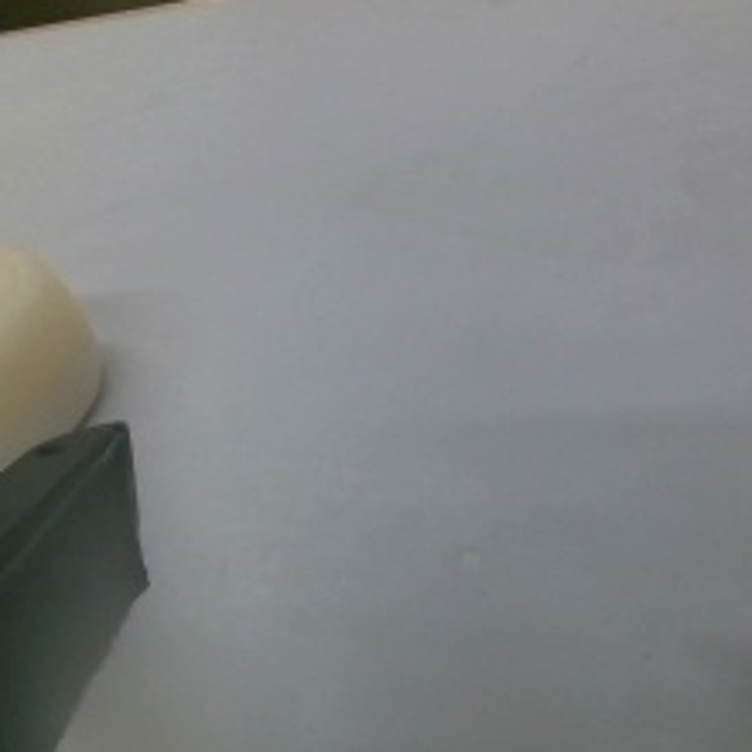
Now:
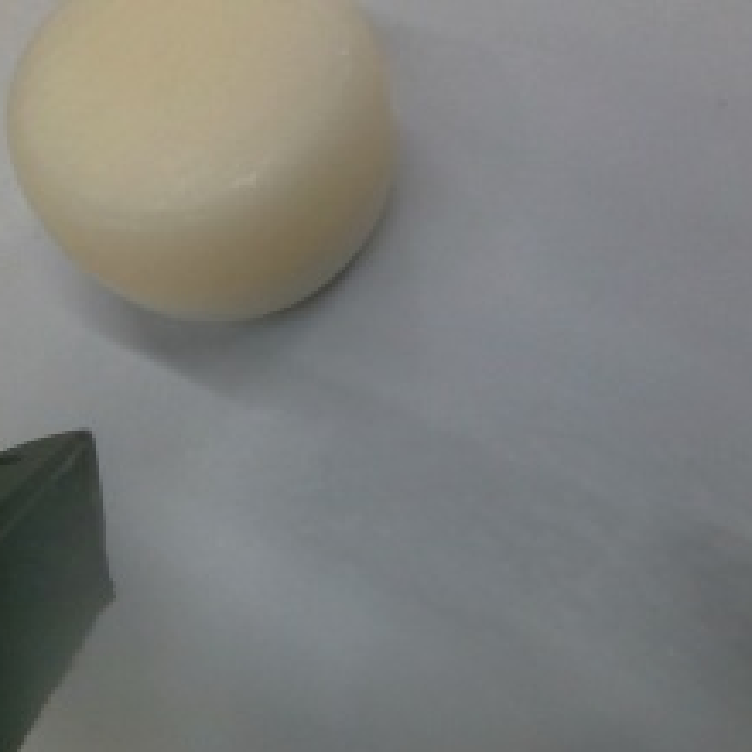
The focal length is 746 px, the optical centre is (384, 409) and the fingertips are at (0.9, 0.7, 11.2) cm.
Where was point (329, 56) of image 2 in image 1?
[20, 276]
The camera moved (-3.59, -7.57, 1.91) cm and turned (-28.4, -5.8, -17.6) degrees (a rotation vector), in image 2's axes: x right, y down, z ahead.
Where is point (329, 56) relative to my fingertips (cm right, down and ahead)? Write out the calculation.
In image 1: (20, 276)
Lens distortion: small
Corrected for the turn = (20, 276) rotated by (28.4, 5.8, 17.6) degrees = (154, -294)
Disparity in y = -294 − 56 = -350 px
Pixels from centre = -294 − 409 = -703 px
Depth = (focal length × move down − pixels from centre × move ahead) ÷ disparity = (746 × (-7.57) − (-703) × 1.91) ÷ (-350) = (-5647.22 − (-1342.73)) ÷ (-350) = -4304.49 ÷ (-350) = 12.3 cm
Right of the camera = (x − centre x) × depth ÷ focal length = (329 − 384) × 12.3 ÷ 746 = -0.9 cm
Down from the camera = (y − centre y) × depth ÷ focal length = (56 − 409) × 12.3 ÷ 746 = -5.8 cm
Offset = (right, down, depth) − fingertips = (-0.9, -5.8, 12.3) − (0.9, 0.7, 11.2) = (-1.8, -6.5, 1.1) cm
Between the fingers? no
